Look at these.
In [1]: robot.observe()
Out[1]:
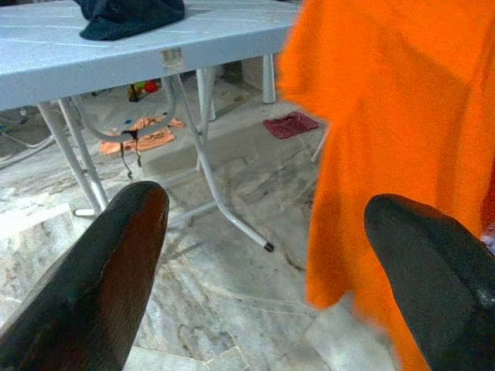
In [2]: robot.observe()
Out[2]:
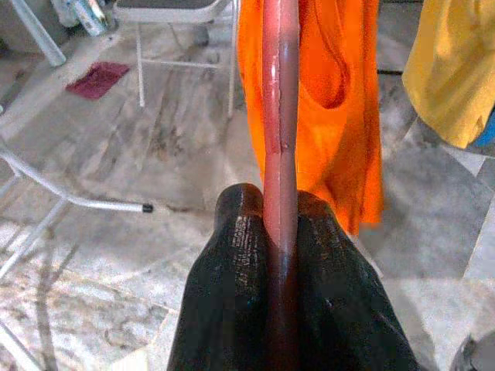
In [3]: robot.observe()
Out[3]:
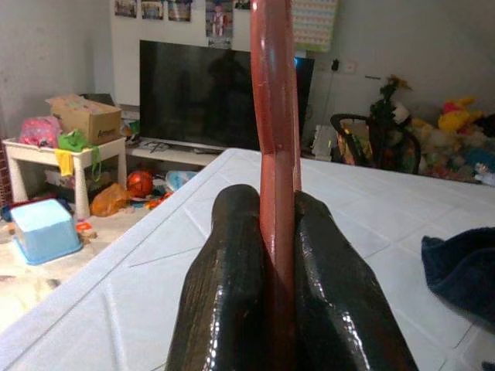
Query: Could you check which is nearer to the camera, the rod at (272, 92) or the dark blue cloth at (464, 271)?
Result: rod
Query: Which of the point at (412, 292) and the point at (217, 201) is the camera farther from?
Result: point at (412, 292)
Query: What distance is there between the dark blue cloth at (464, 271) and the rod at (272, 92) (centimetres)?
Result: 28.1
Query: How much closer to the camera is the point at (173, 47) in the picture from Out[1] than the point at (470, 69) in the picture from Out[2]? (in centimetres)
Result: 34.9
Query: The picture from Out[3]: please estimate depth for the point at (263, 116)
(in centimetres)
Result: 7.9
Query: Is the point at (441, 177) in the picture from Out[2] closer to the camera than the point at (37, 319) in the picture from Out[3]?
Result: No
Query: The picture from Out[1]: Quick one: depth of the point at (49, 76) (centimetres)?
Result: 39.8
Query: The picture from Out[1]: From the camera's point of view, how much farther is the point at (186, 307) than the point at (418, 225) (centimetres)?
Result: 82.4
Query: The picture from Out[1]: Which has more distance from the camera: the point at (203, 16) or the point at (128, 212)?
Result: point at (203, 16)
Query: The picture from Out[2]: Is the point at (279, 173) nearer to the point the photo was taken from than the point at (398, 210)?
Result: Yes
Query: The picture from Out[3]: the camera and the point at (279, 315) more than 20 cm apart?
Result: No
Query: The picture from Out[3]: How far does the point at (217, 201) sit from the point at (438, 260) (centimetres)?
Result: 28.3
